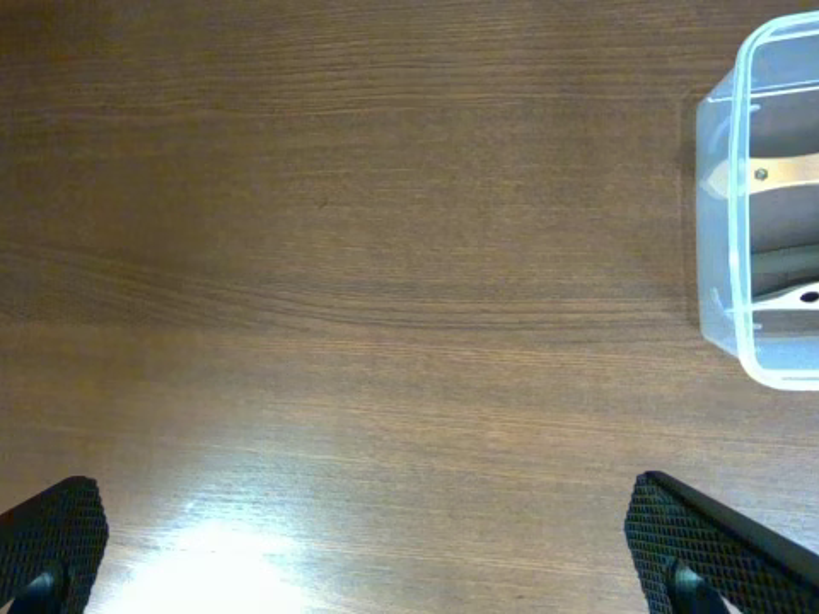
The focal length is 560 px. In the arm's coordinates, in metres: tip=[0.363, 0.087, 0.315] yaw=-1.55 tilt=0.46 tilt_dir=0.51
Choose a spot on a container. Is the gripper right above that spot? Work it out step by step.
Container: pixel (814, 92)
Spot straight below the gripper: (472, 334)
Gap right in the picture ≈ 0.214 m
Gap up in the picture ≈ 0.162 m
Picture right, in the arm's axes = (cos(yaw), sin(yaw)) = (cos(-1.55), sin(-1.55)) = (0.021, -1.000)
Picture up, in the arm's axes = (-sin(yaw), cos(yaw)) = (1.000, 0.021)
Move = gap right · picture right + gap up · picture up = 0.214 · (0.021, -1.000) + 0.162 · (1.000, 0.021) = (0.166, -0.211) m
Target = tip + move = (0.363, 0.087) + (0.166, -0.211) = (0.529, -0.124) m
Length of the move = √(0.166² + (-0.211)²) = 0.268 m
Lined up (within 0.02 m)? 0.268 ≥ 0.02, so no
